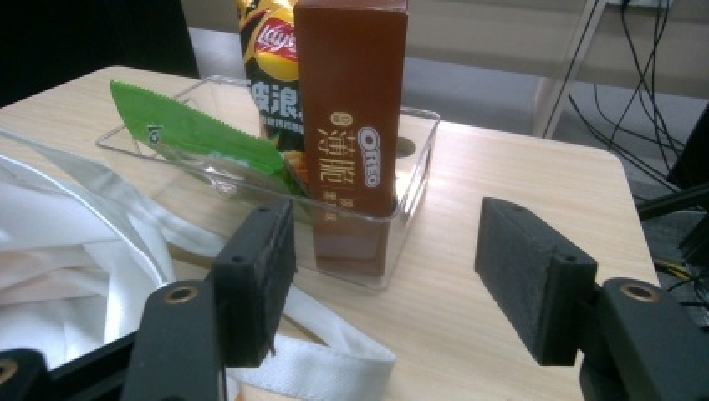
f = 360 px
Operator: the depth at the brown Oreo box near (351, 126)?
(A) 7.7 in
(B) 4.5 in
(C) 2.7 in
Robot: A
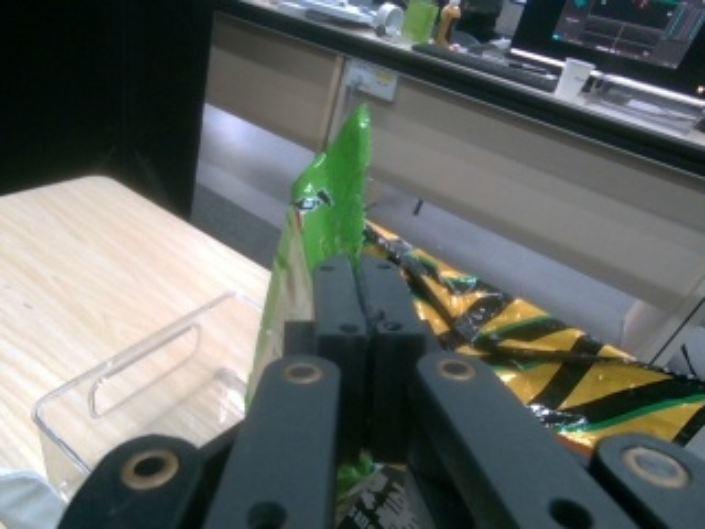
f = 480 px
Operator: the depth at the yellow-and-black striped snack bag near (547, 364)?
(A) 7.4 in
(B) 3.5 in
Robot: A
